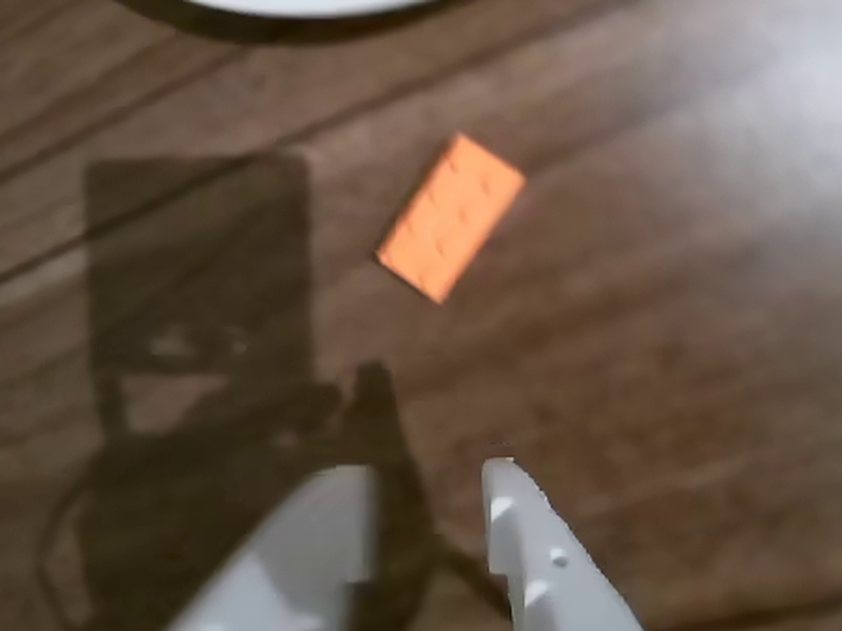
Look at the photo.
width of the block @ (449, 219)? Tell me briefly.
Answer: The width across the block @ (449, 219) works out to 1.9 centimeters.
What is the true length of the block @ (449, 219), not its size in pixels? Tell me briefly.
Answer: Lengthwise, the block @ (449, 219) comes in at around 3.4 centimeters.
